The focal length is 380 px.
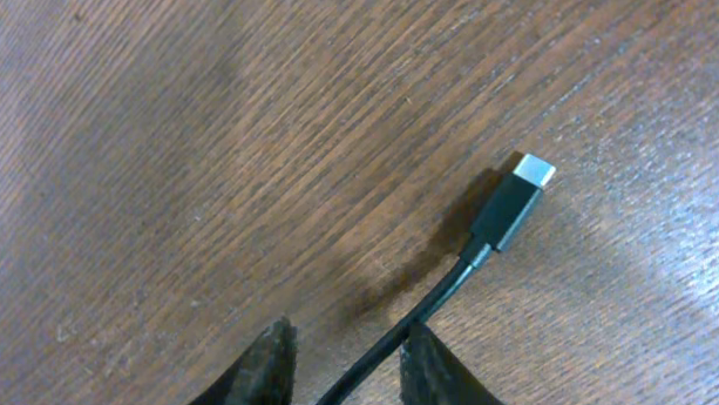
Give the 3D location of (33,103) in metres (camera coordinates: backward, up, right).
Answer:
(-0.140, 0.037, -0.123)

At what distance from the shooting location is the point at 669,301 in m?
0.10

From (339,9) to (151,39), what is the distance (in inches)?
2.62

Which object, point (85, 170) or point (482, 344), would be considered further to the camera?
point (85, 170)

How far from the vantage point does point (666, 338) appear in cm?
9.7

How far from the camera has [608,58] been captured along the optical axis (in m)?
0.10

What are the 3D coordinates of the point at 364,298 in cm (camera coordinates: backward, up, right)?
(-11.4, -2.9, 0.1)

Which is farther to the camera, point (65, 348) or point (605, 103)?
point (65, 348)

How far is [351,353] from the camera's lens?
116mm

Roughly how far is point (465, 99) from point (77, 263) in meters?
0.15

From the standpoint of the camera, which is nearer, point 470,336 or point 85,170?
point 470,336

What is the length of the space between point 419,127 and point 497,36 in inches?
1.24

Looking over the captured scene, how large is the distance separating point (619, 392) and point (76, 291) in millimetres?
178

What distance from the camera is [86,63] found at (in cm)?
13.3

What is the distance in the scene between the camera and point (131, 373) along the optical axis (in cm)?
13.5

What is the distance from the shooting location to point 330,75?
114mm

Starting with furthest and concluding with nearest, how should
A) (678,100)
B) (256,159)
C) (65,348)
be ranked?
(65,348), (256,159), (678,100)

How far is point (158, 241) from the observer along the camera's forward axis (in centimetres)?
13.0

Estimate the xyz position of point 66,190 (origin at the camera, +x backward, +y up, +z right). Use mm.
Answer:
(-138, 4, -109)

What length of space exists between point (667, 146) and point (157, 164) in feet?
0.49

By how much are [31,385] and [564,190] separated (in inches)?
7.95

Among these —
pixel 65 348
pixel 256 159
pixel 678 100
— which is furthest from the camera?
pixel 65 348

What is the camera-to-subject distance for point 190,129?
125mm
